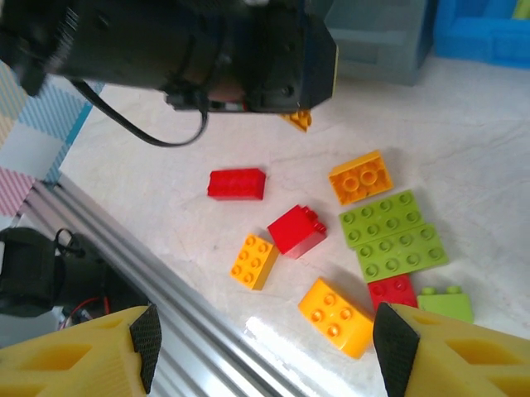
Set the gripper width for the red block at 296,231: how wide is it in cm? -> About 4.7 cm.
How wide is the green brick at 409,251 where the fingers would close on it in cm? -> 3.1 cm, roughly.
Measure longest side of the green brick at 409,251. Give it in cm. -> Best guess, 6.2 cm.
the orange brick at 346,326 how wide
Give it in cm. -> Around 3.0 cm, I'd say.
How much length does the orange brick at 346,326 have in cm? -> 5.9 cm or so.
